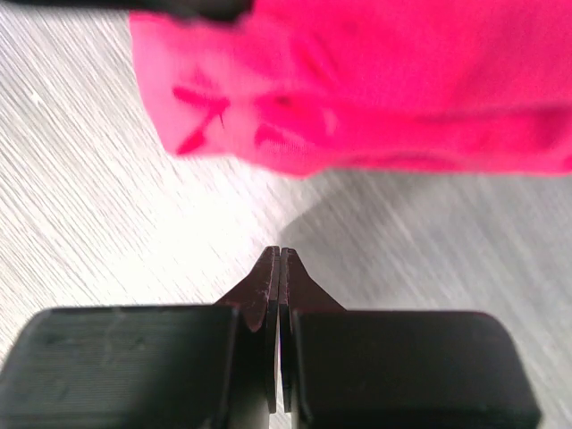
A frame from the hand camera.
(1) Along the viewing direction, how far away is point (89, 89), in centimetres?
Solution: Roughly 15.6 centimetres.
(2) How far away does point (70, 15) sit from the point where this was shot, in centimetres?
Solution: Somewhere near 14.9 centimetres.
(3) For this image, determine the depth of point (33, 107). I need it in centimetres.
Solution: I'd estimate 16.4 centimetres.
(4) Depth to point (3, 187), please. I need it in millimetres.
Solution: Around 179 millimetres.
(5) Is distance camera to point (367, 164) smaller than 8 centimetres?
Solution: Nope.
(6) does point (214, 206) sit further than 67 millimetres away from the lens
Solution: Yep.
